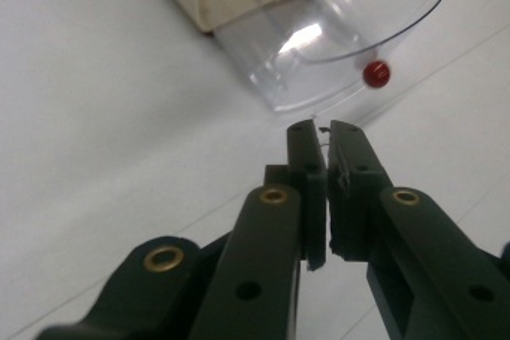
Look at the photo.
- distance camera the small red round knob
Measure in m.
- Roughly 0.193 m
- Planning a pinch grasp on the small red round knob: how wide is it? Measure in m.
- Roughly 0.015 m
